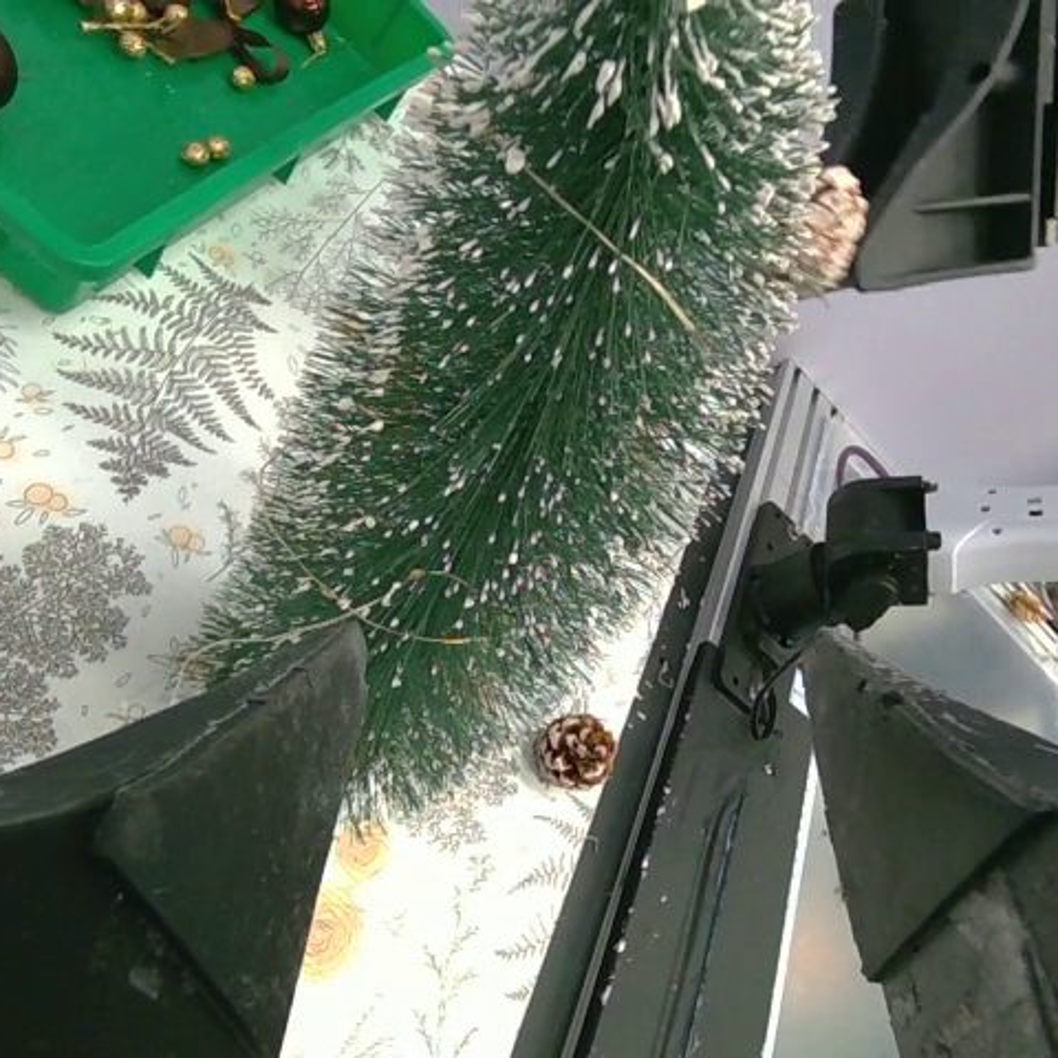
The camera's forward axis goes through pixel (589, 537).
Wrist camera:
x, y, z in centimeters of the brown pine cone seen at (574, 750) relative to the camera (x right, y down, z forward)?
-0.8, 11.6, 46.9
